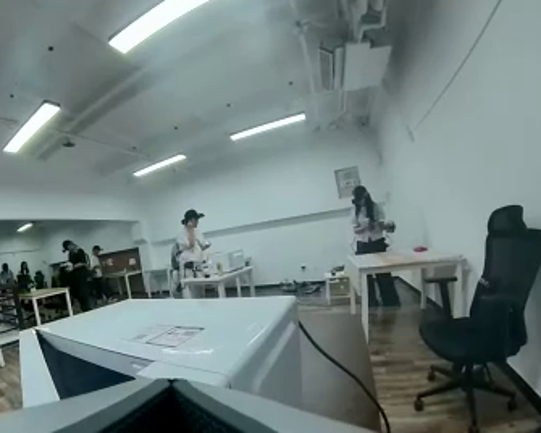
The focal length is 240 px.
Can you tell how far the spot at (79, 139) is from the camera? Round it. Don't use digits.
three hundred forty-three centimetres
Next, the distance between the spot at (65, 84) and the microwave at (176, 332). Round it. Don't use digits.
three hundred seventy-four centimetres
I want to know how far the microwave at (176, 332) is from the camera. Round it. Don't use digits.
twenty-seven centimetres
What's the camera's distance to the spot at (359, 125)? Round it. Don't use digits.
five hundred fifteen centimetres
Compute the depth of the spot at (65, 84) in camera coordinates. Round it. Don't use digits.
two hundred thirty-four centimetres
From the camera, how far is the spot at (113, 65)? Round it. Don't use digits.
two hundred forty-seven centimetres
